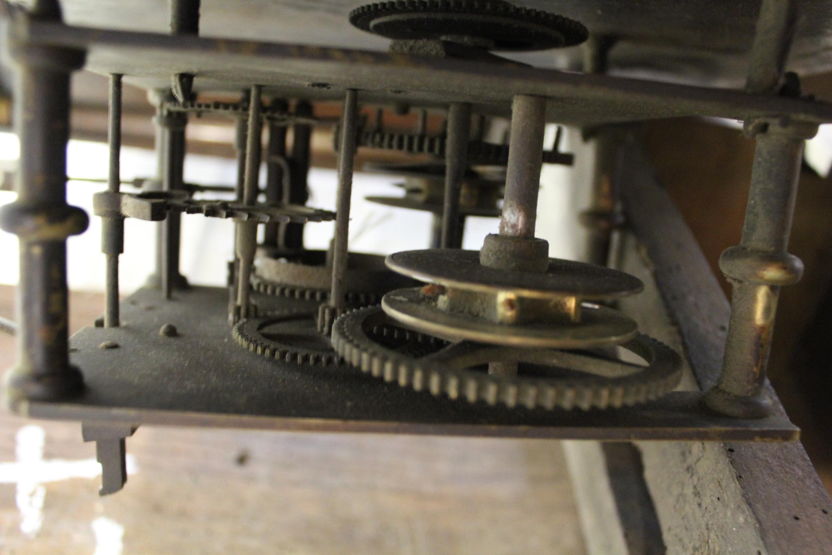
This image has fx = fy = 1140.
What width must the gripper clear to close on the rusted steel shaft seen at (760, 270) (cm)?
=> 1.4
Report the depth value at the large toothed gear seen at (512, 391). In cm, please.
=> 18.6
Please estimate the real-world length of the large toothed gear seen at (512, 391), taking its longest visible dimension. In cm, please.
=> 6.0
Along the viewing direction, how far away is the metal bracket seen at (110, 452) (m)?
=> 0.222
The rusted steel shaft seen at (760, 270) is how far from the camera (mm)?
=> 203
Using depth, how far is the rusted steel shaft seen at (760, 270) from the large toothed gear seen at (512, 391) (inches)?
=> 2.1
